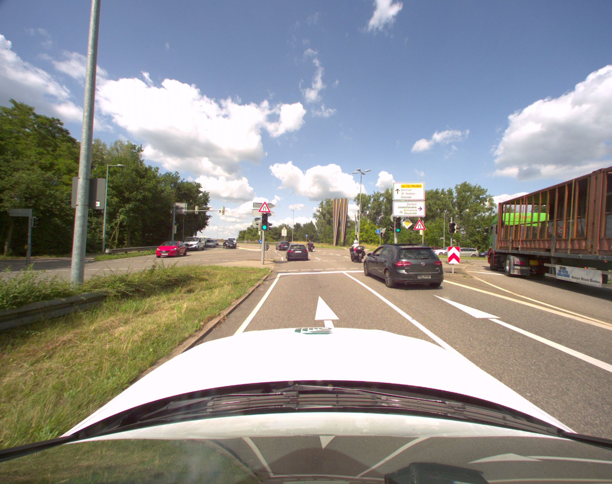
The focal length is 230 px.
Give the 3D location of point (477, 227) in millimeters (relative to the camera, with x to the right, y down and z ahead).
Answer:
(51343, -4003, 70397)

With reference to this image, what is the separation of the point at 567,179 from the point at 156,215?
35.8 metres

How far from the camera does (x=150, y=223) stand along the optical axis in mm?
30094

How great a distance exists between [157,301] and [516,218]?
1485 centimetres

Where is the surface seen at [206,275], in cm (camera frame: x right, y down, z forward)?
(-388, 127, 857)

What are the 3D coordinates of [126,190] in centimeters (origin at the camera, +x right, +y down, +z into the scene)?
(-1976, -529, 2464)

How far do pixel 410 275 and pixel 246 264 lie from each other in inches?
429

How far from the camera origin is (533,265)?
34.1 ft

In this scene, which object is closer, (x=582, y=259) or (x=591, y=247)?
(x=591, y=247)

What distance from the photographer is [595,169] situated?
7003mm

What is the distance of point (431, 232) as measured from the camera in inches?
2980

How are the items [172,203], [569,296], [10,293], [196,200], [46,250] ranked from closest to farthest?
1. [10,293]
2. [569,296]
3. [46,250]
4. [172,203]
5. [196,200]

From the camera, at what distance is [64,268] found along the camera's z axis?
42.0 ft

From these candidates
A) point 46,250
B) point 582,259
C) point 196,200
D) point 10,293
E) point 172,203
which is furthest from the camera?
point 196,200

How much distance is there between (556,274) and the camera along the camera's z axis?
27.9 ft

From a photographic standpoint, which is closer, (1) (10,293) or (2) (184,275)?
(1) (10,293)

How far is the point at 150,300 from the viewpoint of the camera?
5.08m

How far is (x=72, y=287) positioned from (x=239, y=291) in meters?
3.39

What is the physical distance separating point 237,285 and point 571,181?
12.0 metres

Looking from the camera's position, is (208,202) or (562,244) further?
(208,202)

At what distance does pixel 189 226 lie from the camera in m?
52.1

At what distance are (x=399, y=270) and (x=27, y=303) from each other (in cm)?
771

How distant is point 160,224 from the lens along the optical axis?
3710 cm
